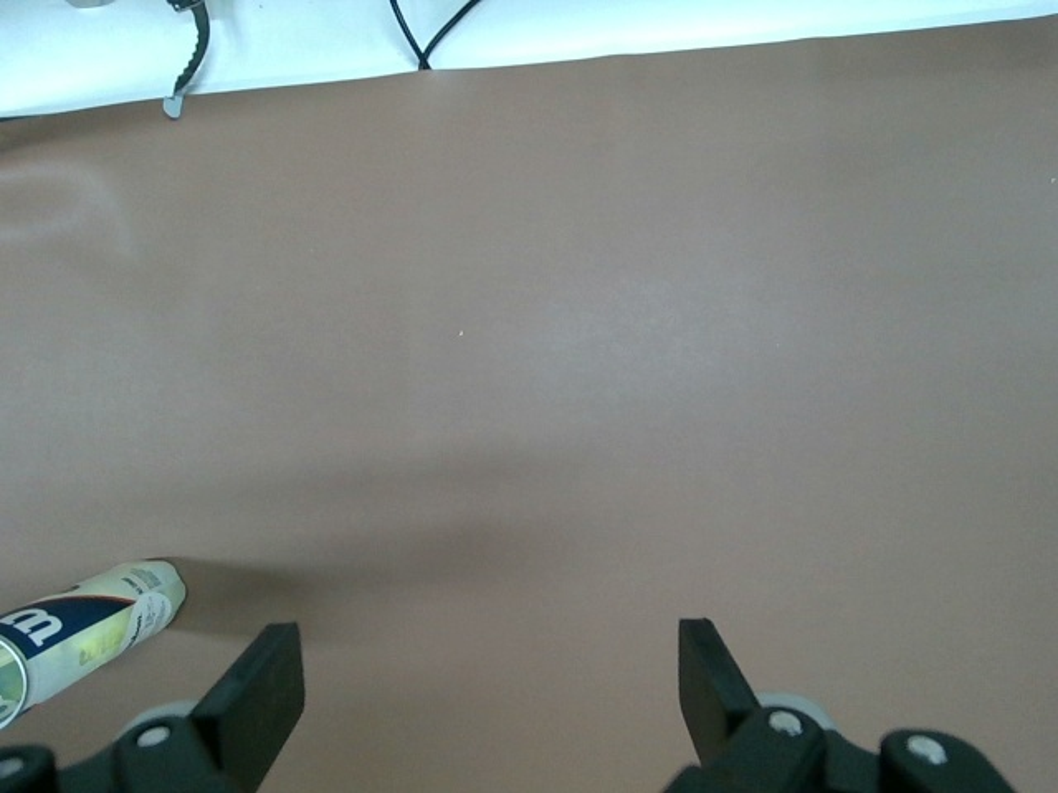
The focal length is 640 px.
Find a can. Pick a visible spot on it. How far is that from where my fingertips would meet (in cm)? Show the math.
Where the fingertips would meet: pixel (490, 631), depth ≈ 16.4 cm
Can: pixel (86, 633), depth ≈ 50.4 cm
Ahead = object depth - fingertip depth = 50.4 - 16.4 = 34.0 cm
Right of the fingertips ≈ -34.4 cm
Down from the fingertips ≈ 12.7 cm
Distance = √(ahead² + right² + down²) = √(34.0² + (-34.4)² + 12.7²) = 50.0 cm
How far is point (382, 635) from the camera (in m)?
0.645
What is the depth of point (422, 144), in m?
0.636
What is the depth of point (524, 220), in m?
0.634
